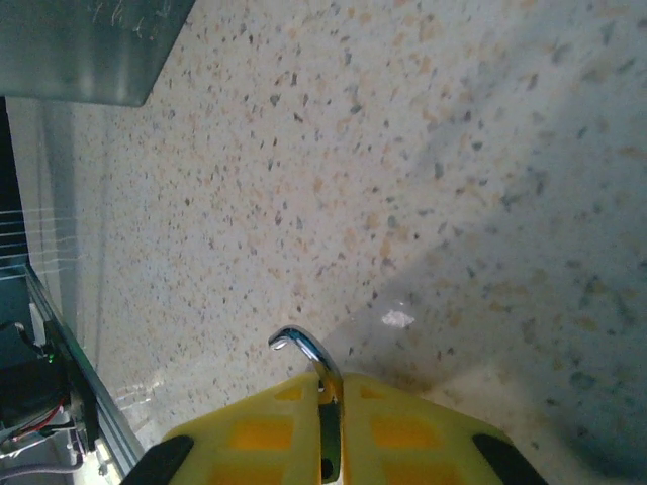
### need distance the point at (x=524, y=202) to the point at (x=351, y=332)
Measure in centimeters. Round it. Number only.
5

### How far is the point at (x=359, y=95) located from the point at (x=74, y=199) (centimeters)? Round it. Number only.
31

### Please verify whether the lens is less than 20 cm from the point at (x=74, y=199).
no

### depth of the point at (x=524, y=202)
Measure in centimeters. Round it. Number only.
7

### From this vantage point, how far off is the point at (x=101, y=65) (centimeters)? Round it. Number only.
15

